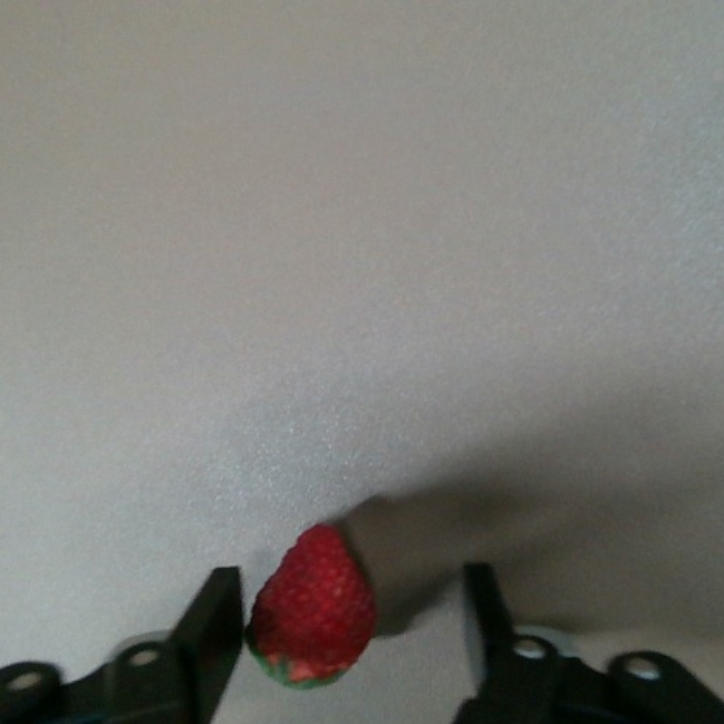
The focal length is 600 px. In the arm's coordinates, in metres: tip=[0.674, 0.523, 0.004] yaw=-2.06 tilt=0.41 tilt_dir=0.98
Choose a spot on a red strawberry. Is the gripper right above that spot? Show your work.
Red strawberry: at (311, 630)
Going straight down, the gripper lands at: (352, 591)
Gap right in the image ≈ 0.004 m
Gap up in the image ≈ 0.003 m
Image right, in the arm's axes = (cos(yaw), sin(yaw)) = (cos(-2.06), sin(-2.06)) = (-0.470, -0.883)
Image up, in the arm's axes = (-sin(yaw), cos(yaw)) = (0.883, -0.470)
Move = gap right · image right + gap up · image up = 0.004 · (-0.470, -0.883) + 0.003 · (0.883, -0.470) = (0.001, -0.005) m
New position = tip + move = (0.674, 0.523) + (0.001, -0.005) = (0.675, 0.518) m
Distance to move = √(0.001² + (-0.005)²) = 0.005 m
Lined up (within 0.02 m)? 0.005 < 0.02, so yes
